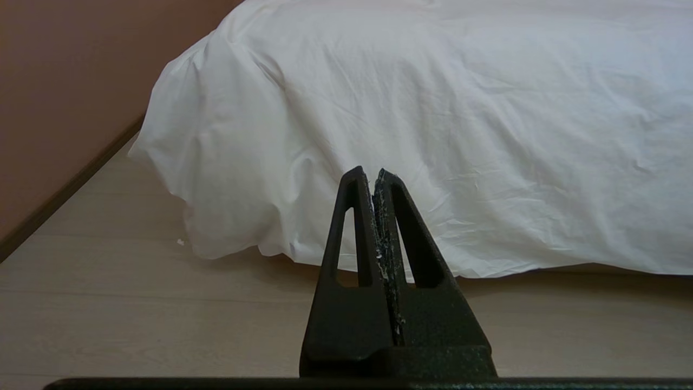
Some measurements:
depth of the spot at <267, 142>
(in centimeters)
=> ~59.2cm
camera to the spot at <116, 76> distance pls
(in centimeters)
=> ~132.5cm
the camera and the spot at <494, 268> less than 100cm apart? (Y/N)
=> Y
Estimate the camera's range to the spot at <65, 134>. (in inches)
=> ~43.4in
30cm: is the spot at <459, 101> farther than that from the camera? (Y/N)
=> Y
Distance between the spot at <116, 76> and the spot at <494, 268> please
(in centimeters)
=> ~146.1cm
